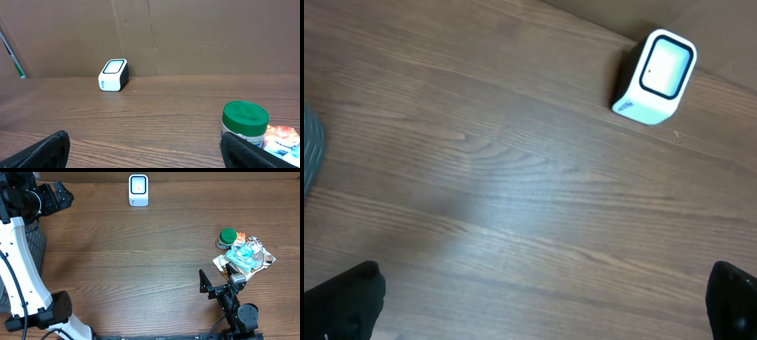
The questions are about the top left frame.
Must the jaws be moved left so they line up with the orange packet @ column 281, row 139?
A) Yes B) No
B)
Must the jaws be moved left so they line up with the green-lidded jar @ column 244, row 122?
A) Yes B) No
B)
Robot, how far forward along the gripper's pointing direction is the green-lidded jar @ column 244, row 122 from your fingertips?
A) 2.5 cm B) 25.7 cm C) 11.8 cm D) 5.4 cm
C)
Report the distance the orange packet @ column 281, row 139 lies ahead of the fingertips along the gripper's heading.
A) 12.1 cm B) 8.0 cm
A)
